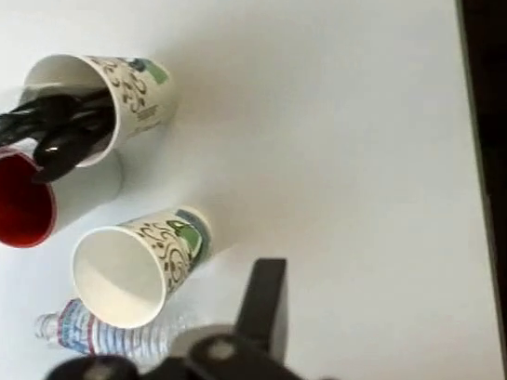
### Which direction word would mislead someone about where the paper cup seen at (137, 255) is relative to the red-lined cup seen at (25, 209), left or right?
Left

### If the arm must stay on the far side of the red-lined cup seen at (25, 209) from the paper cup seen at (137, 255), which side of the red-lined cup seen at (25, 209) should it be on, right or left?
Left

